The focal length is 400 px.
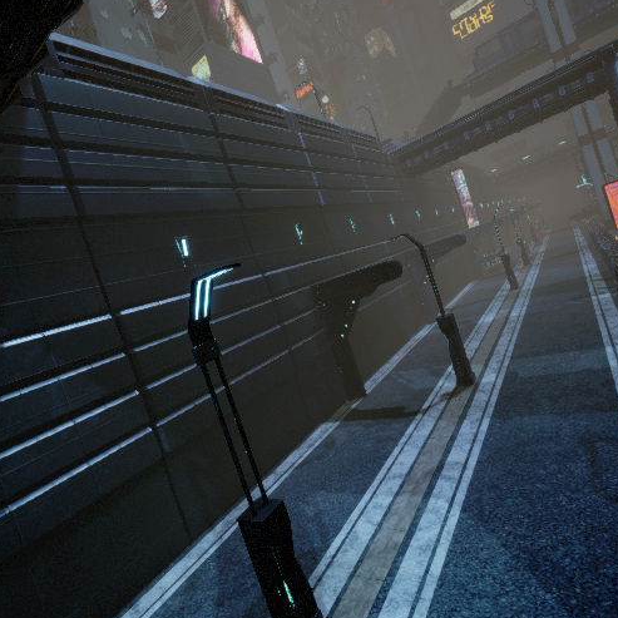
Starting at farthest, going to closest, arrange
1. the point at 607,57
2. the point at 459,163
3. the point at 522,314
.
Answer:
the point at 459,163
the point at 607,57
the point at 522,314

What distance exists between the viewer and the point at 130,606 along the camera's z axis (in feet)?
26.4

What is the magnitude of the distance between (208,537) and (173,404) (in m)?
3.35

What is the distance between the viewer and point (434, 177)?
1509 inches

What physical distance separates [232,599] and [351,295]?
10.6m

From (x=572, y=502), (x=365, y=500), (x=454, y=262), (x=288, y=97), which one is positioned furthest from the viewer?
(x=288, y=97)

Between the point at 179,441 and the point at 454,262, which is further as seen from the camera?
the point at 454,262

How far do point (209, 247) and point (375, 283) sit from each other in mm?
6135

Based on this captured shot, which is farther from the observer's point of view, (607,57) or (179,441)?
(607,57)

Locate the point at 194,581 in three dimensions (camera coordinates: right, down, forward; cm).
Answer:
(-241, 570, 827)

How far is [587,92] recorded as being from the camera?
81.3ft

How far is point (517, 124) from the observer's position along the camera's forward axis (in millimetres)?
26740

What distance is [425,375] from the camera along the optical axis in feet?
55.3

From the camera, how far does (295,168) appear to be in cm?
1799

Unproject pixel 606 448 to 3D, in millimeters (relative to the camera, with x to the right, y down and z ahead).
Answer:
(5999, 2832, 8791)

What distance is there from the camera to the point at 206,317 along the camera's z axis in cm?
518

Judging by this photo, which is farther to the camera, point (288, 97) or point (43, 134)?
point (288, 97)

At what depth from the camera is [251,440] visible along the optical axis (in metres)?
12.0

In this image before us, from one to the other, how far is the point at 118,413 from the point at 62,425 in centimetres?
119

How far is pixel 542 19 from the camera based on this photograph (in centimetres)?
4300

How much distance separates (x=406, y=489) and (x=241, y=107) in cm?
1517

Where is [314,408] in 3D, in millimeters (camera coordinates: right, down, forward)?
(136, 3679, 15015)

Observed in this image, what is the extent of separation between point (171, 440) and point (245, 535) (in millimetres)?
5002
